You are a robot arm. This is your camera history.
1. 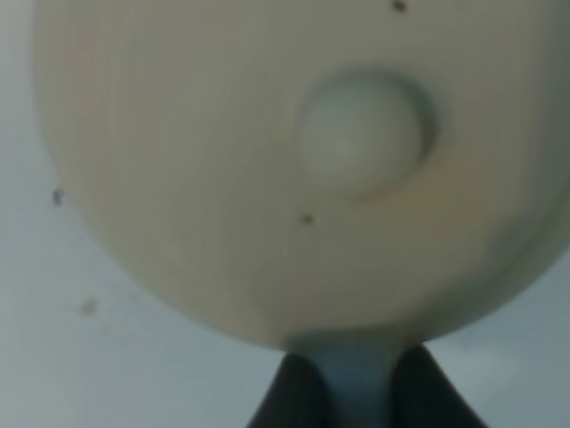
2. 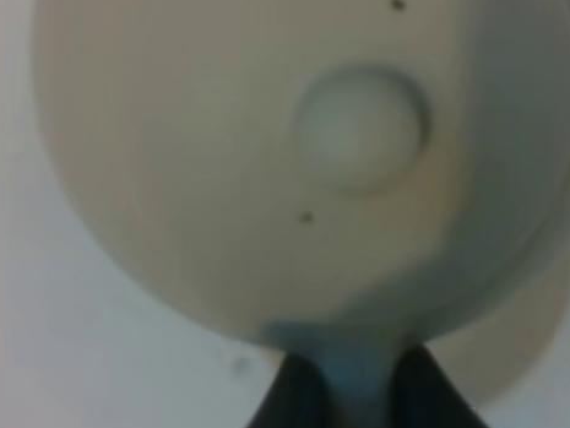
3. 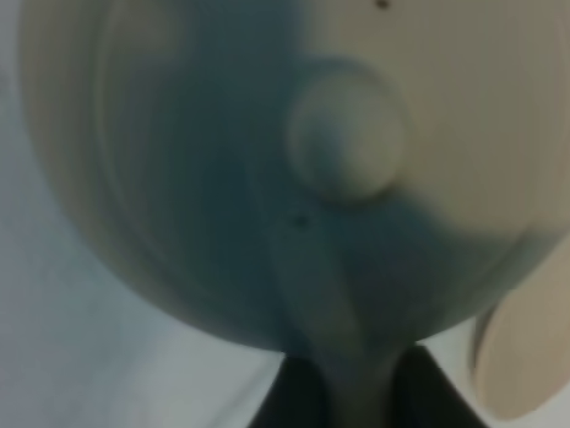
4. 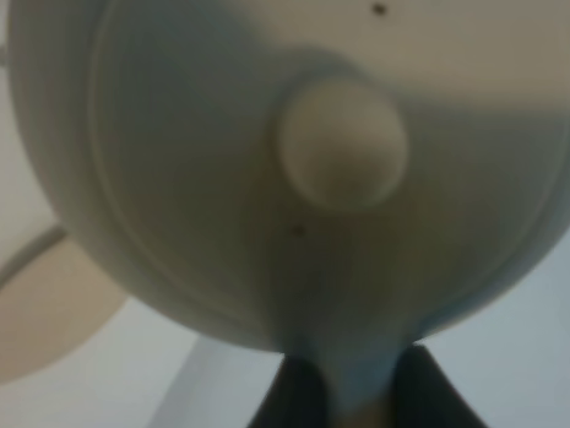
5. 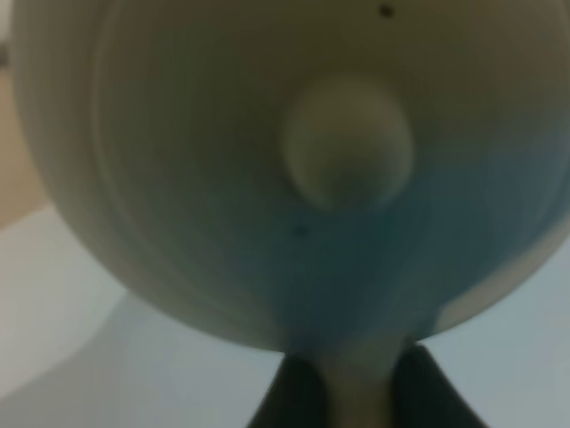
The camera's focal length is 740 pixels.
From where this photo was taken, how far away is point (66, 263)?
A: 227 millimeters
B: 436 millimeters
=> B
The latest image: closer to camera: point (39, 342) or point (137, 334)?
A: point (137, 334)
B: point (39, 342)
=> B
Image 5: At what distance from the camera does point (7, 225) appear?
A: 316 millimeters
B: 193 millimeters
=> A
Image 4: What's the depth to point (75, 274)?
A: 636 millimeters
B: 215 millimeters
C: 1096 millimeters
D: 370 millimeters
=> D
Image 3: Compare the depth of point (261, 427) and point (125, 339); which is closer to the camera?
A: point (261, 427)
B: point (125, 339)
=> A
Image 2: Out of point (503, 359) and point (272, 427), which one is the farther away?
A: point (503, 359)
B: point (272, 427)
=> A
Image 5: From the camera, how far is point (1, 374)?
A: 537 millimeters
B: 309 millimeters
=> A
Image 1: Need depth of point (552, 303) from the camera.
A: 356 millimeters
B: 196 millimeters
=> B
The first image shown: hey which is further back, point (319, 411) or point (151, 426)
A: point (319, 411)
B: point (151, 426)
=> B
